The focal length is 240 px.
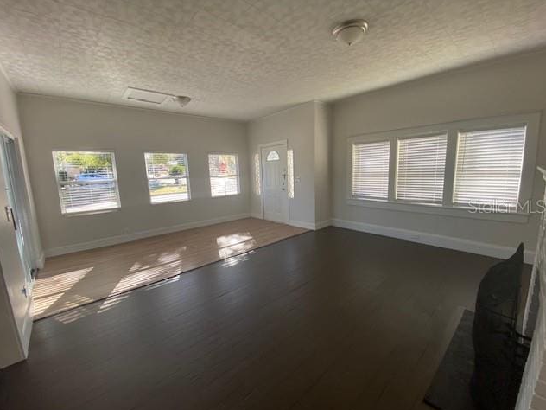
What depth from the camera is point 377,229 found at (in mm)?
4935

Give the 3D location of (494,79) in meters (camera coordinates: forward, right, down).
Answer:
(3.37, 3.13, -1.78)

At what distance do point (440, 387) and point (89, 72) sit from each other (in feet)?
16.0

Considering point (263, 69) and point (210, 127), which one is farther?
point (210, 127)

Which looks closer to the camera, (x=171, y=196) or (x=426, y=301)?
(x=426, y=301)

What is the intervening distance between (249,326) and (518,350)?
6.18 ft

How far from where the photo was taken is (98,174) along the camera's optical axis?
462 centimetres

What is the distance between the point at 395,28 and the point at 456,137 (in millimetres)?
2265

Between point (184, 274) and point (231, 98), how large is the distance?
10.6ft

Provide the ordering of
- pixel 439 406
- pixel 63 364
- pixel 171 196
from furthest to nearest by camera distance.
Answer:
pixel 171 196
pixel 63 364
pixel 439 406

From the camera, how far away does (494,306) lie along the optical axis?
1316 millimetres

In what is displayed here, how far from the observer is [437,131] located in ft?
12.9

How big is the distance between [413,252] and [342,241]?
46.1 inches

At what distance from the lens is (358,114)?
16.2ft

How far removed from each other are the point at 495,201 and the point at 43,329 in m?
5.77

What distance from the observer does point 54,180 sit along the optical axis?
4194mm

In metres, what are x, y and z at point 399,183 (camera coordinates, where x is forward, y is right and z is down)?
(4.55, 2.42, -0.40)

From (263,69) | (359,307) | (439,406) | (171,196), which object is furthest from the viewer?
(171,196)

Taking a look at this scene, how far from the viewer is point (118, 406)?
1.49 m

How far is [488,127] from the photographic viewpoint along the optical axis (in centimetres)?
347

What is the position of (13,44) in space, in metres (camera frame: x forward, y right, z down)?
(2.42, -2.63, -1.62)

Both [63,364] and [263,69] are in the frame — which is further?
[263,69]

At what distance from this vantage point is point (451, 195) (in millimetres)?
3922
